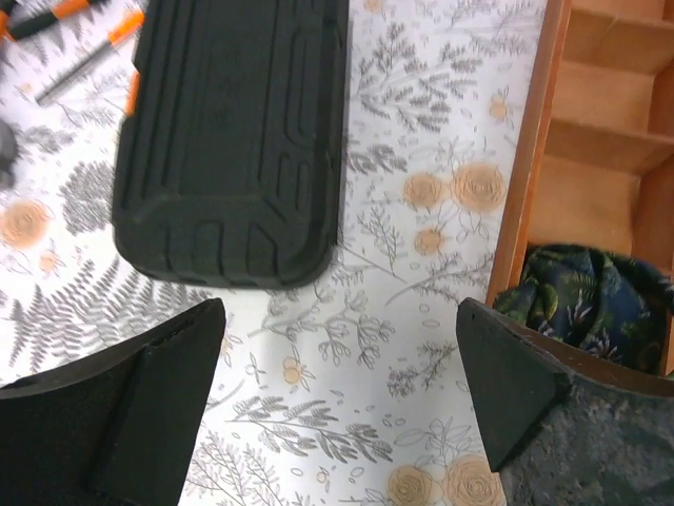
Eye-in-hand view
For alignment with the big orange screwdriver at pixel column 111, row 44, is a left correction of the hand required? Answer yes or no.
yes

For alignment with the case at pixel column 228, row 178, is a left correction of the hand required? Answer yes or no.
yes

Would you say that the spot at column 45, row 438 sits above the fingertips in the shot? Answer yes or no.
No.

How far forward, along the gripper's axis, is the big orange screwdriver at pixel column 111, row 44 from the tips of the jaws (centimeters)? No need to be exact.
Still 29 cm.

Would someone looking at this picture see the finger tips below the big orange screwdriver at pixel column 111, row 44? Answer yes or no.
Yes.

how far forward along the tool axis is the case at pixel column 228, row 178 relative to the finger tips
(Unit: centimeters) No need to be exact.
Around 11 cm to go.

